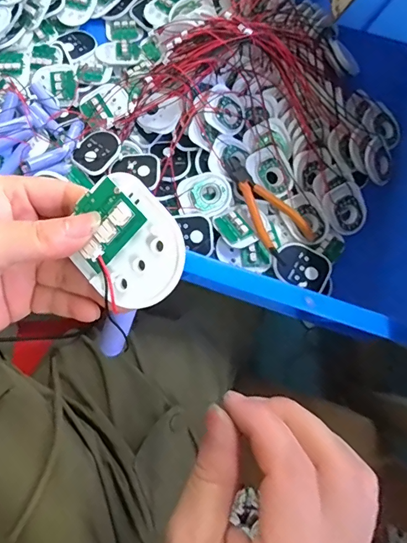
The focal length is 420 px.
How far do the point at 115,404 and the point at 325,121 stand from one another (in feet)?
1.24

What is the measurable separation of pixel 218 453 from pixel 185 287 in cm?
28.7

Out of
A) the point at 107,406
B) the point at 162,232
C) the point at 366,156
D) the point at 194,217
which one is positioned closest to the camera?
the point at 162,232

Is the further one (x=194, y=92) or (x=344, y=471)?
(x=194, y=92)

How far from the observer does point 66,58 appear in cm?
44.7

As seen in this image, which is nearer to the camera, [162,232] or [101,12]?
[162,232]

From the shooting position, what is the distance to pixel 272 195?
1.583 feet

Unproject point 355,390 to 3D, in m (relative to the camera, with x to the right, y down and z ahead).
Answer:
(0.292, 0.220, 1.000)

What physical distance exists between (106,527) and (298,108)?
0.44 metres

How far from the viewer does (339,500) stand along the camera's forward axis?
0.19 meters

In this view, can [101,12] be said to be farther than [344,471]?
Yes

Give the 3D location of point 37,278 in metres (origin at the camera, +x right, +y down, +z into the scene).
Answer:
(-0.087, 0.002, 0.208)

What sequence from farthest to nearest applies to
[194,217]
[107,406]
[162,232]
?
[194,217], [107,406], [162,232]

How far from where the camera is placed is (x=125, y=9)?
0.48 metres

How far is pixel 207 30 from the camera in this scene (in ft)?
1.35

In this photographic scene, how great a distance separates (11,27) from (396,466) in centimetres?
83.2

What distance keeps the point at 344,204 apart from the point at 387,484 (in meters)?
0.45

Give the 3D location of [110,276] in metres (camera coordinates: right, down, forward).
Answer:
(-0.043, 0.000, 0.186)

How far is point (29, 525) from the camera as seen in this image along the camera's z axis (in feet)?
0.93

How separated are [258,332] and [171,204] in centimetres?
67.7

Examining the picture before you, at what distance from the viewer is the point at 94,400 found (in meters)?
0.41

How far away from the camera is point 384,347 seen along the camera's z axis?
99.5 centimetres

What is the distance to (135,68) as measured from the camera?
48.1 cm
